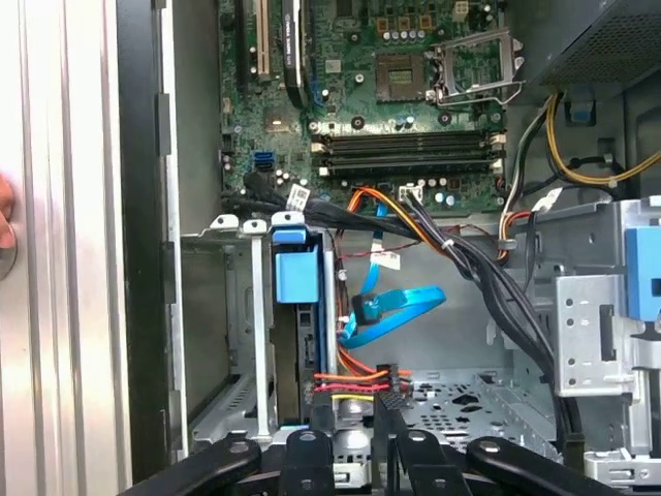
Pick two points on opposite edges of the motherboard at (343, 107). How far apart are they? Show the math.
True size ≈ 24.3 cm
Edges: (221, 107), (504, 107)
Apparent size = 504 − 221 = 283 px
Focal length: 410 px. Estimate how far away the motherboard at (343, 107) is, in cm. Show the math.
Distance from the camera = focal length × true size ÷ apparent size = 410 × 24.3 ÷ 283 = 35.2 cm
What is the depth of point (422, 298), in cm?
25.3
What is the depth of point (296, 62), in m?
0.288
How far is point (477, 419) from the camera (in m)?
0.280
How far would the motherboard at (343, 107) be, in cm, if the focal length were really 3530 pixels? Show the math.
Distance from the camera = focal length × true size ÷ apparent size = 3530 × 24.3 ÷ 283 = 303.1 cm
